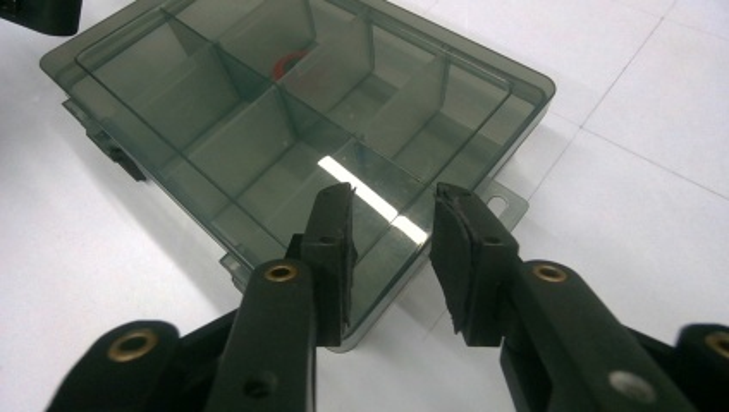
Pixel (x=489, y=66): more than 0.08 m from the lens or not? (yes/no) -> yes
From where this photo was taken, how far away is pixel (x=508, y=83)? -> around 0.158 m
From this vantage point, how far off is pixel (x=661, y=69)? -> around 0.206 m
Quick one: depth of pixel (x=229, y=109)? -> around 0.214 m
